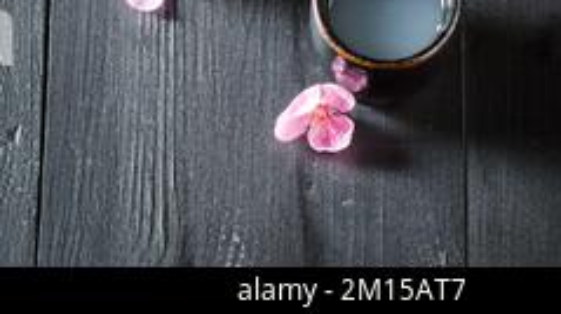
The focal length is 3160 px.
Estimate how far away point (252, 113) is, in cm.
105.0
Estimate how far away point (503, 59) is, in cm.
105.6
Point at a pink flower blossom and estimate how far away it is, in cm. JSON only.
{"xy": [318, 118], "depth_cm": 104.1}
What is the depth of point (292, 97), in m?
1.051
